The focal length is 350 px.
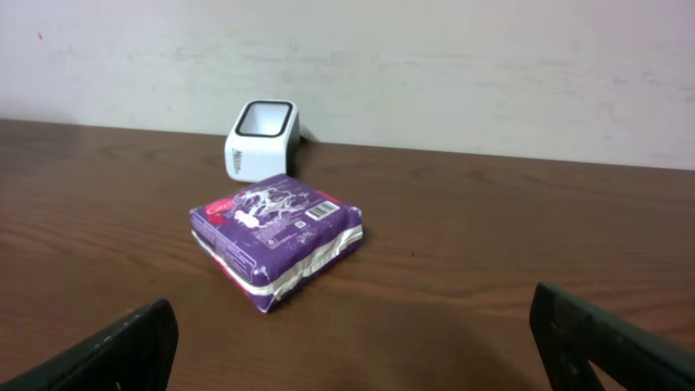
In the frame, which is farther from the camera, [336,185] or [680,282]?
[336,185]

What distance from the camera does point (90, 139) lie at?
0.634m

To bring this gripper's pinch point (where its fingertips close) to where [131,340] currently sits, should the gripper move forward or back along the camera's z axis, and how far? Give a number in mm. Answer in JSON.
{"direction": "back", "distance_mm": 19}

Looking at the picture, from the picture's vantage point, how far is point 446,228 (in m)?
0.410

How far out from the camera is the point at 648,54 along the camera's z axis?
0.474 m

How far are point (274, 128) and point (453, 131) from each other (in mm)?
288

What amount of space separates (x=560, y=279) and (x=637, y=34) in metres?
0.368

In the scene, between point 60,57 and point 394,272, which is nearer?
point 394,272

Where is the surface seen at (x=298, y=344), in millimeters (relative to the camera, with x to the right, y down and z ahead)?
(-37, 119, 278)

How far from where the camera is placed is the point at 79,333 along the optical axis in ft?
0.929

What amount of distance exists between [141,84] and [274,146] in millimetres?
346

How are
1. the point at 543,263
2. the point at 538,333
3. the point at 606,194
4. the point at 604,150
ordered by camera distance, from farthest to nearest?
the point at 604,150 > the point at 606,194 > the point at 543,263 > the point at 538,333

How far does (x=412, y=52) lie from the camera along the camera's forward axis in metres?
0.525

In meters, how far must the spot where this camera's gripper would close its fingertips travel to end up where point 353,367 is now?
0.191

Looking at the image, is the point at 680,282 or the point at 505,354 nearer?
the point at 505,354

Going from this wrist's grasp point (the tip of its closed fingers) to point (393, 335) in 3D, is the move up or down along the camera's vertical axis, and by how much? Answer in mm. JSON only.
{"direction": "down", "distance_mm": 80}

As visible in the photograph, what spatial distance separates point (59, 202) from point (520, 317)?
0.553 metres

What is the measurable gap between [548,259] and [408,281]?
0.510 ft

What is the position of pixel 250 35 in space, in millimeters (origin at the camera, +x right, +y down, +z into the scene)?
(-148, -251, 554)

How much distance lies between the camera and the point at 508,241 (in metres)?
0.391

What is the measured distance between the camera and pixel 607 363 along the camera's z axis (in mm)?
68

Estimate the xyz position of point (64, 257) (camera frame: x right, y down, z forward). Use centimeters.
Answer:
(-29.0, 6.6, 36.2)

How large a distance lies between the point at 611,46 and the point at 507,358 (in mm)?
457

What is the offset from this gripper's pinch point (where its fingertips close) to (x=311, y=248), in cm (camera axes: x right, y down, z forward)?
(-2.9, 1.2, 21.3)

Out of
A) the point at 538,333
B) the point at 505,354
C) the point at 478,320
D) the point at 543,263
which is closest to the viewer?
the point at 538,333

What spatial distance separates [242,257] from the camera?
28.9 centimetres

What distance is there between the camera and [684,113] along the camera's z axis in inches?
19.77
